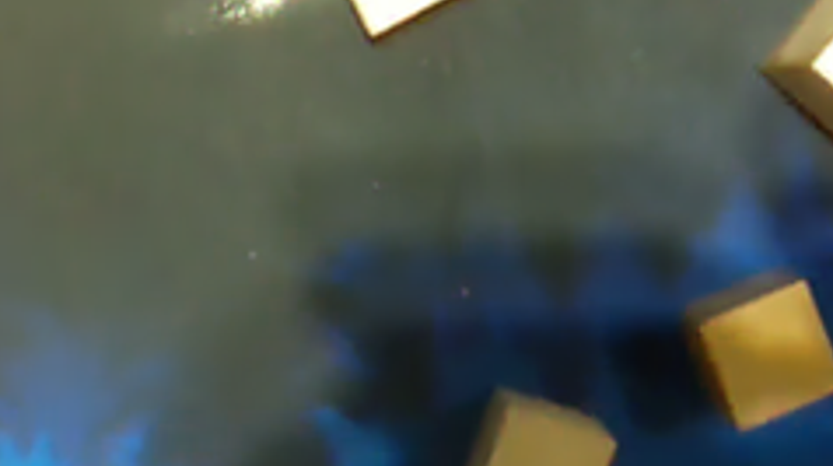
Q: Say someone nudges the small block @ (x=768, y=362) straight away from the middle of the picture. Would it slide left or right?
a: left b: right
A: b
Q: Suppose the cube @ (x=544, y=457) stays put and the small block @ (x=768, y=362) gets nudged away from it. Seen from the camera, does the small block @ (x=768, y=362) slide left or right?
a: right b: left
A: a
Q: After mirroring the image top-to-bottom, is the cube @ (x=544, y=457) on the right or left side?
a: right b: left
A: a
